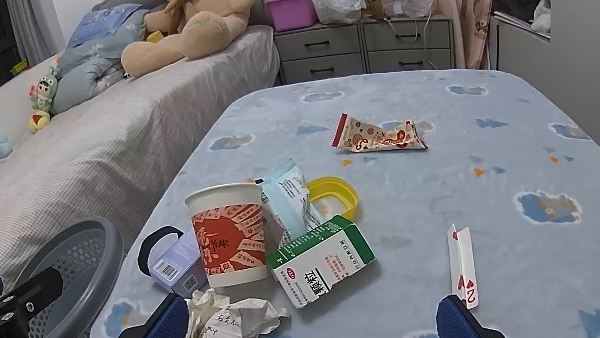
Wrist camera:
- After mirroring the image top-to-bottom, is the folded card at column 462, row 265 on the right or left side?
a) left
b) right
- b
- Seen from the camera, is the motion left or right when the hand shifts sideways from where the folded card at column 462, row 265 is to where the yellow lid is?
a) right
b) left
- b
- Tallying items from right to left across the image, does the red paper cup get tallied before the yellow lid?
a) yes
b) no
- b
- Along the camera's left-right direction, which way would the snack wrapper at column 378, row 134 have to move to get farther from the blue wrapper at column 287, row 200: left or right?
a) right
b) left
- a
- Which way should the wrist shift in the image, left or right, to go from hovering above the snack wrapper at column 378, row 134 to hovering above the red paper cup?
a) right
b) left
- b
